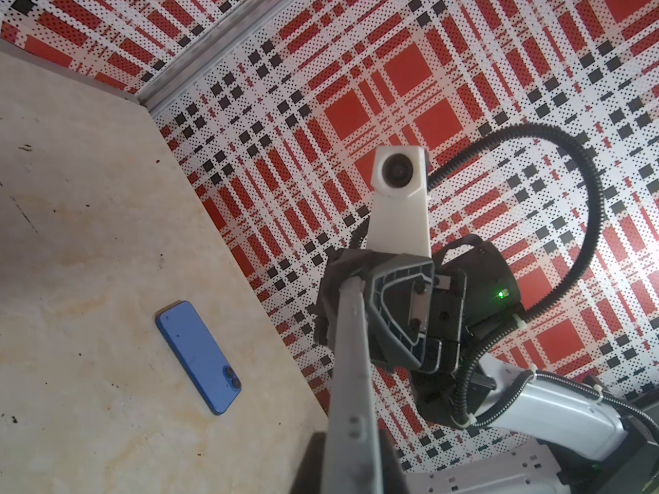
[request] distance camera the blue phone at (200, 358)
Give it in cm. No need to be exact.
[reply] I'd estimate 47 centimetres.
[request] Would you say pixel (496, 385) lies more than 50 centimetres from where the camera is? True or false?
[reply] false
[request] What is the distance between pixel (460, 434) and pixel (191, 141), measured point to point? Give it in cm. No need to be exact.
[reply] Looks like 83 centimetres.
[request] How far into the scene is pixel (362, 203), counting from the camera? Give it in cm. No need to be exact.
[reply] Close to 71 centimetres.
